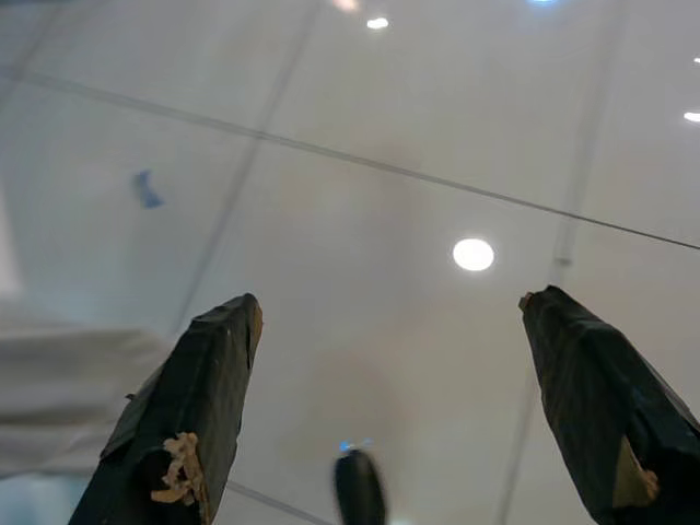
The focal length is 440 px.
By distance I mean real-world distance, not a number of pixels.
**Question:** How much is the distance from pixel (x=503, y=492) to pixel (x=221, y=155)?
**Answer:** Roughly 79.7 centimeters in a straight line.

**Question:** Which is closer: pixel (x=617, y=409), pixel (x=503, y=492)?
**Answer:** Pixel (x=617, y=409) is closer to the camera.

**Question:** Which of these is closer to the viewer: pixel (x=601, y=388) or pixel (x=426, y=104)?
**Answer:** It looks like pixel (x=601, y=388) is nearer.

**Question:** Relative to the camera, is pixel (x=221, y=155) nearer than pixel (x=248, y=345)? Reply YES or NO.
**Answer:** NO

**Question:** how far pixel (x=426, y=104) from pixel (x=541, y=203)
**Answer:** Around 29.5 centimeters, point to point.

**Question:** How far is pixel (x=541, y=203) from me, looking through this camera?
**Answer:** 79.8 centimeters or so.

**Question:** what's the real distance pixel (x=601, y=388) to pixel (x=617, y=409)
**Answer:** Best guess: 0.5 centimeters.

